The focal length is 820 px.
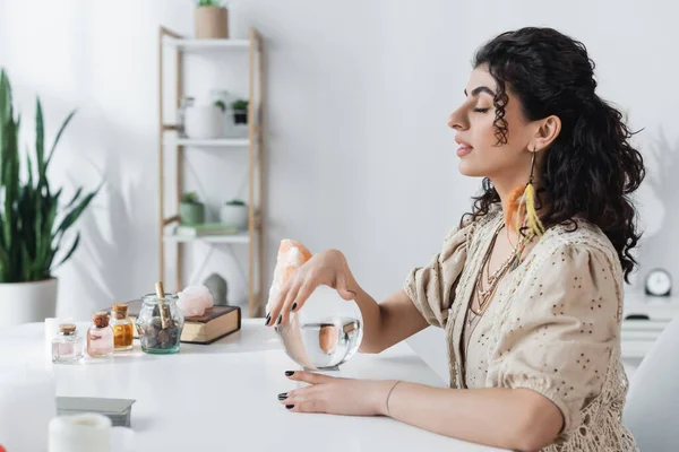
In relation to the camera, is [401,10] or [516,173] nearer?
[516,173]

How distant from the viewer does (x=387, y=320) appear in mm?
1706

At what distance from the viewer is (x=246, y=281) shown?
3.73m

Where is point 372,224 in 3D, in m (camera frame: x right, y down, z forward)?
(0.15, -0.01, 3.73)

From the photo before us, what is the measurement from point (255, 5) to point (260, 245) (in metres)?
1.07

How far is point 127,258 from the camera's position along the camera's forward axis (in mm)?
3746

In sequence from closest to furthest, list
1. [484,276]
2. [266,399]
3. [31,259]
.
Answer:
[266,399], [484,276], [31,259]

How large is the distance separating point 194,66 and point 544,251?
8.59ft

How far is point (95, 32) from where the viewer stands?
3.65 m

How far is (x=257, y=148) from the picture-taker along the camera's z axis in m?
3.68

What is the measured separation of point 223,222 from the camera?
3.60 metres

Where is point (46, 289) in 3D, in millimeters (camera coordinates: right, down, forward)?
(-1214, 265, 3400)

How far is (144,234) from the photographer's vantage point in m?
3.73

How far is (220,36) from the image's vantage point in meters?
3.45

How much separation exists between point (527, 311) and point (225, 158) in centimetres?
261

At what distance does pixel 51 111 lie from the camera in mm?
3682

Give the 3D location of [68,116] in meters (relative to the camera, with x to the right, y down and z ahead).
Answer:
(-1.20, -0.48, 3.62)

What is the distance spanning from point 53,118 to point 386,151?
1.50m

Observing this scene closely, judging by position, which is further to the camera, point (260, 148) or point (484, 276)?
point (260, 148)

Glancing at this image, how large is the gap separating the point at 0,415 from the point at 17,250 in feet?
8.46

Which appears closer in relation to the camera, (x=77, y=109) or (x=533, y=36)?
(x=533, y=36)

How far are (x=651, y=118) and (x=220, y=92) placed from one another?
180 cm

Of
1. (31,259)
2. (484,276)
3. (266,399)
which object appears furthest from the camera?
(31,259)
